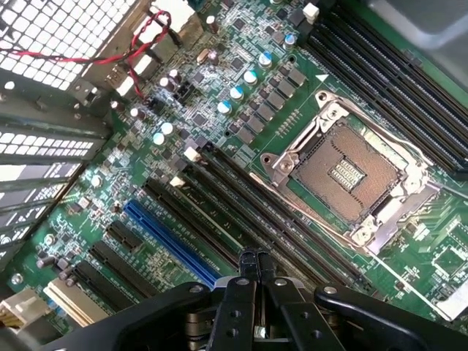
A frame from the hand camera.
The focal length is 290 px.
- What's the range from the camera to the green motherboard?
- 0.197 m
